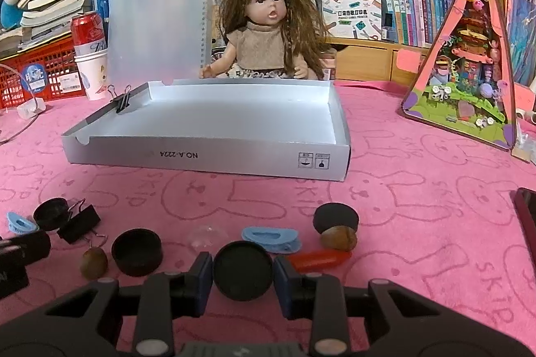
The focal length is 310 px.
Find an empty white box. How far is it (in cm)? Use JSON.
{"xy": [205, 161], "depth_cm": 27.4}
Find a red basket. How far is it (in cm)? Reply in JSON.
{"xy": [41, 69], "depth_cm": 59.0}
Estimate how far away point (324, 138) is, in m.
0.34
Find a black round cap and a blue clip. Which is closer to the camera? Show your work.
Black round cap: pixel (243, 272), depth ≈ 13.0 cm
Blue clip: pixel (271, 239), depth ≈ 19.2 cm
Depths: 13.0 < 19.2
Answer: black round cap
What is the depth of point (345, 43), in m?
0.51
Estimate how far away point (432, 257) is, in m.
0.18
